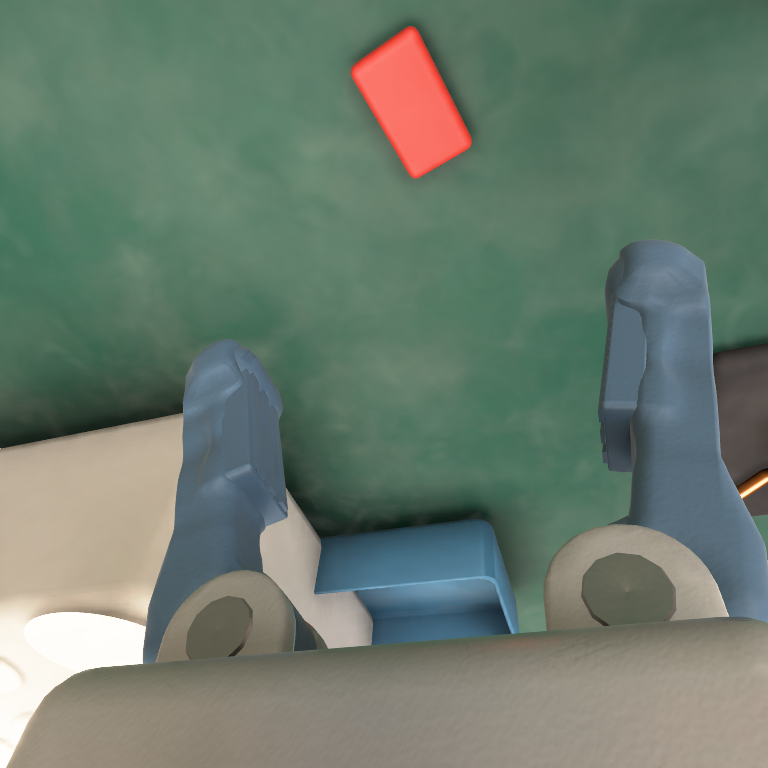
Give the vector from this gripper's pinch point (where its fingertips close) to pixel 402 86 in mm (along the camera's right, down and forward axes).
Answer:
(-2, -99, 85)

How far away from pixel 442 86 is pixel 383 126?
0.026 metres

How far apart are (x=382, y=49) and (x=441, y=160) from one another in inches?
1.77

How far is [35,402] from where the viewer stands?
1.133 ft

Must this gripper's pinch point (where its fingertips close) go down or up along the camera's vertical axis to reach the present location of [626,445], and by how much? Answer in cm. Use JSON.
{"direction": "down", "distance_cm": 2.0}

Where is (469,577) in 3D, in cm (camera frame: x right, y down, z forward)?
(5.3, 11.9, 34.7)

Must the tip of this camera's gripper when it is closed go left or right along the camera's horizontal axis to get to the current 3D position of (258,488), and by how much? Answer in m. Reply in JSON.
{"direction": "left", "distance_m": 0.031}

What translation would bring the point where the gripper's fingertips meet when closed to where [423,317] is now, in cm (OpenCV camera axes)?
(1.1, -2.3, 16.2)

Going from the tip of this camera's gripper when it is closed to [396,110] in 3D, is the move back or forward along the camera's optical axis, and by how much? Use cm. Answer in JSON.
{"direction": "forward", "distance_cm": 9.0}

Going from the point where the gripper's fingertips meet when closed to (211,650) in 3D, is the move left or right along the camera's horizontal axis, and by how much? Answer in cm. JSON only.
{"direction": "left", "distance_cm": 3.1}

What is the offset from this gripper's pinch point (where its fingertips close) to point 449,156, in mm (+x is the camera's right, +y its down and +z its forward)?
(17, -79, 101)

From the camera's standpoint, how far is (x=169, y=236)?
10.37 inches

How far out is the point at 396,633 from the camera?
45.8 centimetres

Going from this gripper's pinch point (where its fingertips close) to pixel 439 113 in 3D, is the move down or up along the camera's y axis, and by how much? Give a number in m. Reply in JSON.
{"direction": "up", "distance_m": 0.091}

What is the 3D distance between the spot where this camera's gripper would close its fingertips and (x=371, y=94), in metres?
0.131

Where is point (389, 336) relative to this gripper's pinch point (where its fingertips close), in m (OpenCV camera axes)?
(-0.006, -0.014, 0.172)

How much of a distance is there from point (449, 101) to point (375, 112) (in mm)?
28

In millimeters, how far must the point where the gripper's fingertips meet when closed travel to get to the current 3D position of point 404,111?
129

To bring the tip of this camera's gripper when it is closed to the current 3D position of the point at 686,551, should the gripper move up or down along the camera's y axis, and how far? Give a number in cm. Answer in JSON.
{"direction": "down", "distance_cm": 2.9}

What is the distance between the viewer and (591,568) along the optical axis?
0.208 feet
